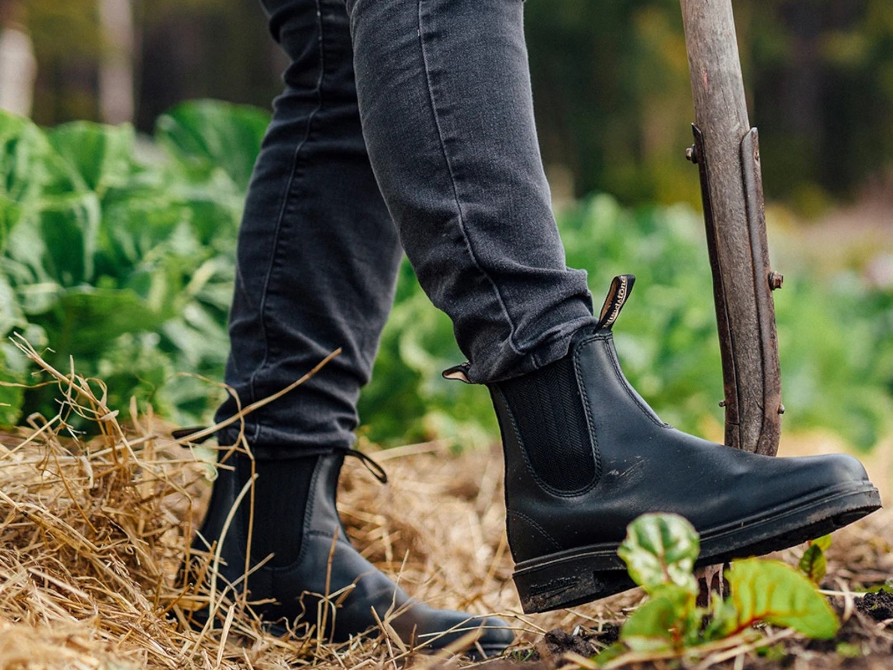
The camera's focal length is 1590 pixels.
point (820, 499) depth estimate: 117.9 centimetres
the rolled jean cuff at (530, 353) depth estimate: 123.5 centimetres
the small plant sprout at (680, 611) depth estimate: 107.2 centimetres
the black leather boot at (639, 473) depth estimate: 122.5 centimetres
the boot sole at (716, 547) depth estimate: 118.9 centimetres
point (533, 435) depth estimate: 126.1 centimetres
